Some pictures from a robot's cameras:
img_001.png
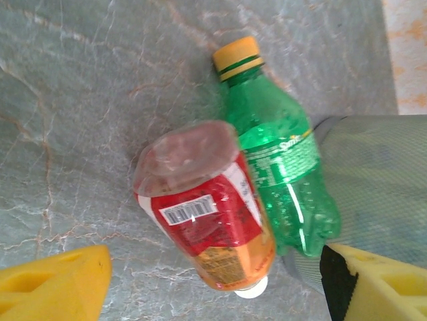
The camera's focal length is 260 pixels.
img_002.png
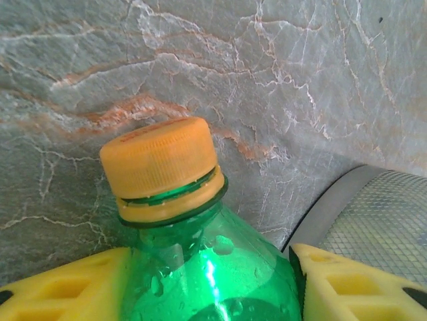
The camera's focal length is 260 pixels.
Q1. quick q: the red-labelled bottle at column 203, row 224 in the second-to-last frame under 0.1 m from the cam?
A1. No

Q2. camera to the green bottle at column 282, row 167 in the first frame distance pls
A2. The green bottle at column 282, row 167 in the first frame lies at roughly 0.167 m from the camera.

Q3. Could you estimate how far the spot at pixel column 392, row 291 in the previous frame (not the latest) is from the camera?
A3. The depth at the spot at pixel column 392, row 291 in the previous frame (not the latest) is 0.061 m.

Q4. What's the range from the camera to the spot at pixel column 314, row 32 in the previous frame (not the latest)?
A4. Relative to the camera, the spot at pixel column 314, row 32 in the previous frame (not the latest) sits at a depth of 0.262 m.

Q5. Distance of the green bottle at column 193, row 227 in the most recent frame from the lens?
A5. The green bottle at column 193, row 227 in the most recent frame is at a depth of 0.071 m.

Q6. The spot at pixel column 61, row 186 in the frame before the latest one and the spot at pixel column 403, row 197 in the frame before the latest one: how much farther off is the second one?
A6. Measured from the camera, the spot at pixel column 403, row 197 in the frame before the latest one sits behind the spot at pixel column 61, row 186 in the frame before the latest one by 0.060 m.

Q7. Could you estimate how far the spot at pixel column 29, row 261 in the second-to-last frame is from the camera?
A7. The spot at pixel column 29, row 261 in the second-to-last frame appears at a camera distance of 0.129 m.

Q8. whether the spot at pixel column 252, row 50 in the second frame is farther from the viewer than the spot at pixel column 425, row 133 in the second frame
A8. No

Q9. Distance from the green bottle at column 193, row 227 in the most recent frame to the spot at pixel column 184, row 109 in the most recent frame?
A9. The spot at pixel column 184, row 109 in the most recent frame and the green bottle at column 193, row 227 in the most recent frame sit about 0.043 m from each other.

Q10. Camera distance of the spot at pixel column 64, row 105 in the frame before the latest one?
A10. Seen from the camera, the spot at pixel column 64, row 105 in the frame before the latest one lies at a depth of 0.129 m.

